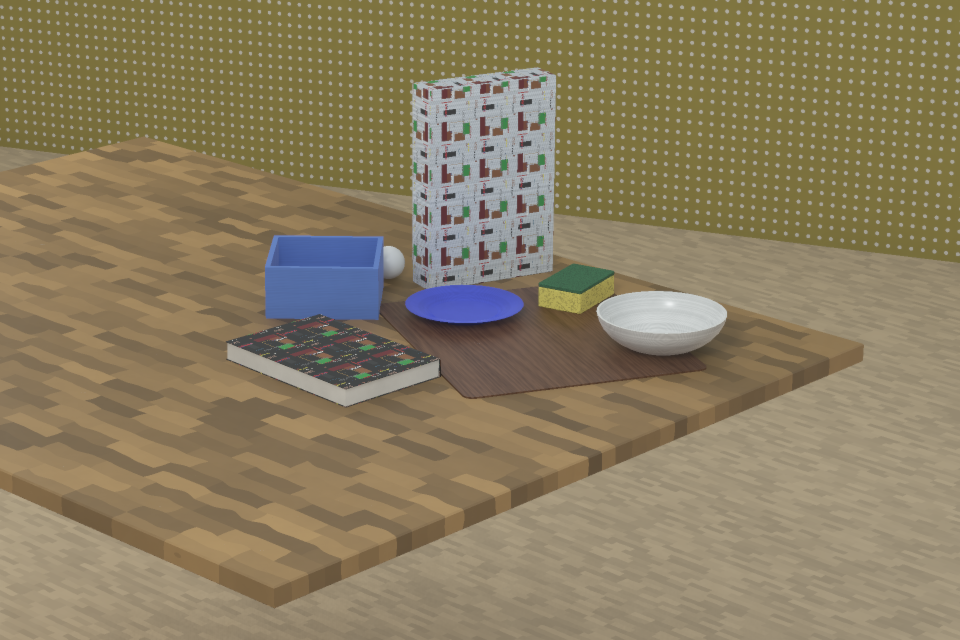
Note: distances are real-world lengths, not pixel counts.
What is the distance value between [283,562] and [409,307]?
2.801ft

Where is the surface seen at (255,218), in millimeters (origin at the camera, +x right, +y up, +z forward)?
(-359, 162, 4362)

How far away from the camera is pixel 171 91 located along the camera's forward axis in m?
7.522

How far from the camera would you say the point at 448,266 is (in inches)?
158.50

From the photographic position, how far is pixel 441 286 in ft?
13.090

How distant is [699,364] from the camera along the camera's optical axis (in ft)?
12.242

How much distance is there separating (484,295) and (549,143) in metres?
0.258

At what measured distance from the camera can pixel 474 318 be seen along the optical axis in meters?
3.892

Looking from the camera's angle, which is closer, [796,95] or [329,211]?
[329,211]

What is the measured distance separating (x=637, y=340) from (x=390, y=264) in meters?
0.493

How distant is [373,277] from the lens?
12.737 ft

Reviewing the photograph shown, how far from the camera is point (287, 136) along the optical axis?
743.1 centimetres

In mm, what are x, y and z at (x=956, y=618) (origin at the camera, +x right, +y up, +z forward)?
(854, -535, 4887)

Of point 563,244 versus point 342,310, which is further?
point 563,244

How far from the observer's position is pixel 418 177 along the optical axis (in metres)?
3.997

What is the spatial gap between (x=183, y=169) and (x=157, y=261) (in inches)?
19.84

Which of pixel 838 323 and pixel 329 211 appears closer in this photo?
pixel 329 211
